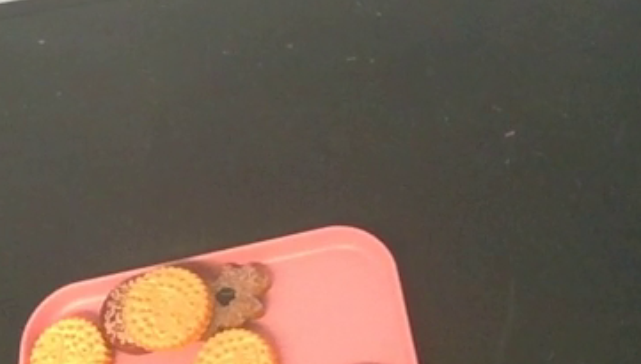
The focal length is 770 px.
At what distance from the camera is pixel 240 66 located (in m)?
0.53

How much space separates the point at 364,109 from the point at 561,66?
0.396ft

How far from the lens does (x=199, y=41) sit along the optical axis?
0.55 meters

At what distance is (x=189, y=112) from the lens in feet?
1.69

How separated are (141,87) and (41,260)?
5.55 inches

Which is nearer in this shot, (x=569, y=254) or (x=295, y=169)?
(x=569, y=254)

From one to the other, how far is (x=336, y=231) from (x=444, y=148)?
85mm

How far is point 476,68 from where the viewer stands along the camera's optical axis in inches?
19.14

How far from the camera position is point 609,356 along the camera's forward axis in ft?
1.25

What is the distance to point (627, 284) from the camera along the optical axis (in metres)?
0.40

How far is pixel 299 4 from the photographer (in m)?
0.55

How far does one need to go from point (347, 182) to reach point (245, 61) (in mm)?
128

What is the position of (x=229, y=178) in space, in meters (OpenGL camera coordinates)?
(-0.058, 0.002, -0.480)

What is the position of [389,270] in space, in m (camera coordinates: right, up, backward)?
(0.036, -0.047, -0.418)

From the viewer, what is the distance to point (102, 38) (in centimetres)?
57.5

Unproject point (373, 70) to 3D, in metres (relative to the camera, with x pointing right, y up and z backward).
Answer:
(0.033, 0.073, -0.503)

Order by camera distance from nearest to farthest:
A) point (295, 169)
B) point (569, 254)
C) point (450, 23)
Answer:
point (569, 254)
point (295, 169)
point (450, 23)

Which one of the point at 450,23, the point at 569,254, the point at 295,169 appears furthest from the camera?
the point at 450,23

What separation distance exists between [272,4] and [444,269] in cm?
24.5

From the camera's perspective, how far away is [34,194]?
19.89 inches

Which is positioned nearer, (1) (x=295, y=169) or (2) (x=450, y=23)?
(1) (x=295, y=169)

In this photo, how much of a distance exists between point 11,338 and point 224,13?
10.63 inches
